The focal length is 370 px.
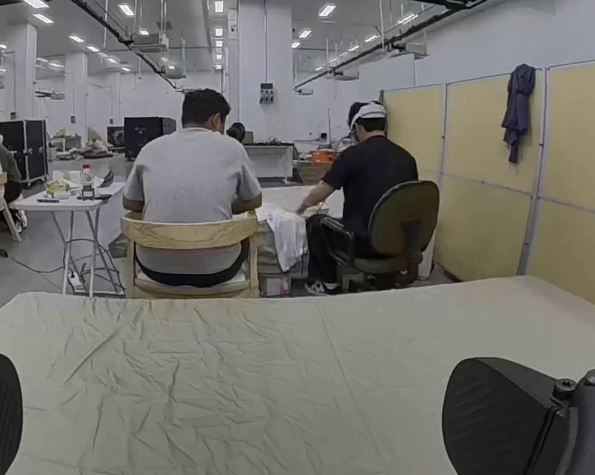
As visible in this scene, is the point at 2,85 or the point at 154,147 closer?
the point at 154,147

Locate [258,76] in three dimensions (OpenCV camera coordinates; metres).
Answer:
(-0.644, -2.867, 6.241)

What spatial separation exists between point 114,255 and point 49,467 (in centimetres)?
173.5

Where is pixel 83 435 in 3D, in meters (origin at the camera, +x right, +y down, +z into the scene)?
(-0.384, 0.402, 0.583)

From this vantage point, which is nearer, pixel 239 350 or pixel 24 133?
pixel 239 350

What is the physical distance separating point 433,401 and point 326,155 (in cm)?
625.8

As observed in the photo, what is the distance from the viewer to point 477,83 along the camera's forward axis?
2173 millimetres

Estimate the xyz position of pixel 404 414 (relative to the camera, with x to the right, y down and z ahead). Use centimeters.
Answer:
(23.2, 37.6, 73.5)

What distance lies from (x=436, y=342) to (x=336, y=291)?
1377 millimetres

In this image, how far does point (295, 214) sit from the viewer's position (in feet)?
7.80

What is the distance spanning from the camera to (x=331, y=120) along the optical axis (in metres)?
7.34

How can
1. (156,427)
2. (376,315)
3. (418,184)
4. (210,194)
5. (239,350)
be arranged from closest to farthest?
(156,427)
(239,350)
(376,315)
(210,194)
(418,184)

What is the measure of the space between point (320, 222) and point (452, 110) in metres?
1.32

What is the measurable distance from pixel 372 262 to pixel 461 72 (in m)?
7.72

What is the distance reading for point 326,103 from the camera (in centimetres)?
724.5

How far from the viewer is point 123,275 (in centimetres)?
216.7

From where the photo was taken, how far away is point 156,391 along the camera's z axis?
751 millimetres

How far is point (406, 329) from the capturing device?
107.3 cm

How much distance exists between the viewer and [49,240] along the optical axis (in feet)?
9.89

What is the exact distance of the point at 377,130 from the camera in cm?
196.1

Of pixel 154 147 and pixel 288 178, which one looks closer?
pixel 154 147

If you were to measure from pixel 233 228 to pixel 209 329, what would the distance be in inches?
16.73

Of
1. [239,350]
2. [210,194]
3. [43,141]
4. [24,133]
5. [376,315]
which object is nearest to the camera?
[239,350]
